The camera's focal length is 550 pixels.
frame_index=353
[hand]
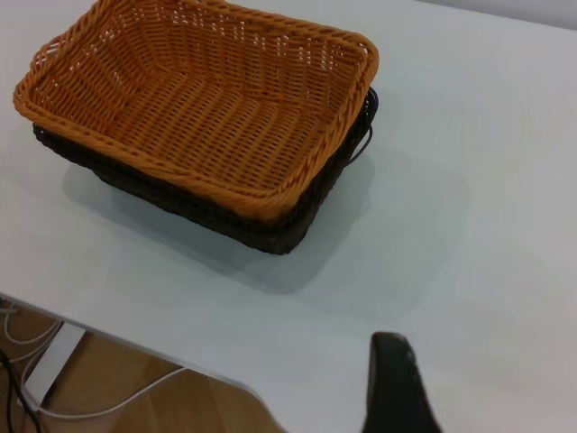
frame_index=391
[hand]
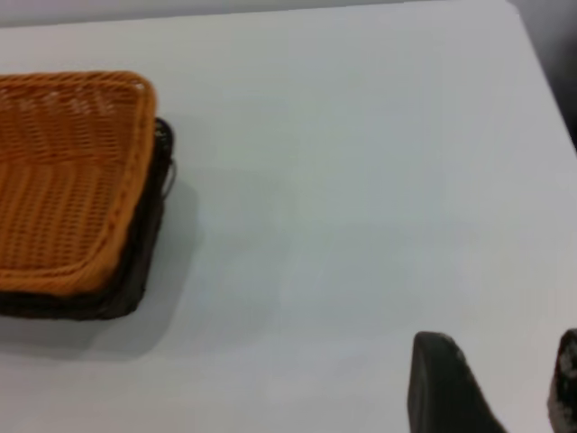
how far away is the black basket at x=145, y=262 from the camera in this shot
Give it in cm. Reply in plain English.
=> 46.0 cm.
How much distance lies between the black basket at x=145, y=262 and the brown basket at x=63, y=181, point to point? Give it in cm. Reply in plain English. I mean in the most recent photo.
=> Straight line: 14.9 cm.
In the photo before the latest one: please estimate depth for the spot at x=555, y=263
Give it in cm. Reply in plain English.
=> The camera is 52.0 cm from the spot at x=555, y=263.
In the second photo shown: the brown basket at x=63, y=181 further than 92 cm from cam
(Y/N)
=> N.
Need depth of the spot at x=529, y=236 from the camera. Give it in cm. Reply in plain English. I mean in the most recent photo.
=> Approximately 53.4 cm.
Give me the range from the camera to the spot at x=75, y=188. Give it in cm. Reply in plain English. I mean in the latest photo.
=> Looks like 53.5 cm.
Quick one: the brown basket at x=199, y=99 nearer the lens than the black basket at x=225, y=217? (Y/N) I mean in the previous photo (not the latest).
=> N.
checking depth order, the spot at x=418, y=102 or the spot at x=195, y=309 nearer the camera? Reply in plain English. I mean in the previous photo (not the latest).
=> the spot at x=195, y=309
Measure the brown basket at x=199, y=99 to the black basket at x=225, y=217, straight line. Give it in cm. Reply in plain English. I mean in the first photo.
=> Looks like 20.3 cm.
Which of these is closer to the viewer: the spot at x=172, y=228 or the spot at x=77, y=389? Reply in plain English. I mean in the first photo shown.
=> The spot at x=172, y=228, it seems.
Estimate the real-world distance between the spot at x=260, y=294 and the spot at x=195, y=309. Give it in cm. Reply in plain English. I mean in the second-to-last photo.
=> Looks like 6.2 cm.
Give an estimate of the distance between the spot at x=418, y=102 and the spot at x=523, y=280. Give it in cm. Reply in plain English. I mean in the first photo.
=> That's roughly 24.0 cm.
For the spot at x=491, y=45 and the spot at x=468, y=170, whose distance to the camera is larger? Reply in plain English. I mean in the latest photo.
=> That would be the spot at x=491, y=45.
